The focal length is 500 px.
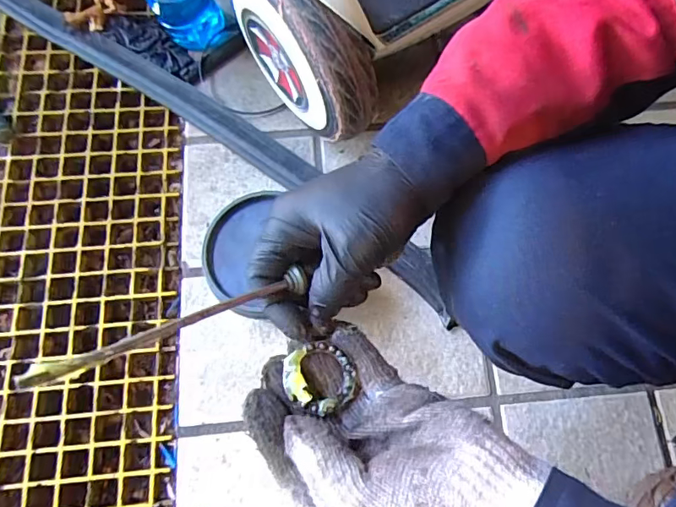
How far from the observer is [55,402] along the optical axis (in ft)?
2.253

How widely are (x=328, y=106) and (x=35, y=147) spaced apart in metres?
0.499

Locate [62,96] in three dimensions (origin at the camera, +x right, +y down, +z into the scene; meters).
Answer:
(-0.442, -0.252, 0.834)

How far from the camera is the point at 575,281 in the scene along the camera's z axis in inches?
10.82

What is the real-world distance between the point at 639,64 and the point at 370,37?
0.350m

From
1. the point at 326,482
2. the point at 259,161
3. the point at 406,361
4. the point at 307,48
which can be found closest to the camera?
the point at 326,482

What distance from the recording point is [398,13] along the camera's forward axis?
0.605m

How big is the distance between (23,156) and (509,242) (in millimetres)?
790

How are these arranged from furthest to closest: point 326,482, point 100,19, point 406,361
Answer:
1. point 100,19
2. point 406,361
3. point 326,482

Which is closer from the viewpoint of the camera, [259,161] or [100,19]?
[259,161]

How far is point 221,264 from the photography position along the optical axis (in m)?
0.615

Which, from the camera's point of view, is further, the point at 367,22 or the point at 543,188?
the point at 367,22

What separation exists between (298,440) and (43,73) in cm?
84.3

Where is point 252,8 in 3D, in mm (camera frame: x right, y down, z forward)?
(-103, -297, 615)

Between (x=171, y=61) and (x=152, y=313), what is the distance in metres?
0.415

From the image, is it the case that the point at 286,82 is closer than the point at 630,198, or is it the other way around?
the point at 630,198

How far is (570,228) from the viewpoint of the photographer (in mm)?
277

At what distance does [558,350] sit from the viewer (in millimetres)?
300

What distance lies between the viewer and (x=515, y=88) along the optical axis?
291 mm

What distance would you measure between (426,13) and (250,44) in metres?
0.256

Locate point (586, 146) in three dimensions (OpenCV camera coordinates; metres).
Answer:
(0.157, -0.068, 0.306)

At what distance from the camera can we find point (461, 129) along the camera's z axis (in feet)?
0.958

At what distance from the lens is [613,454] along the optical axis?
61.9 cm
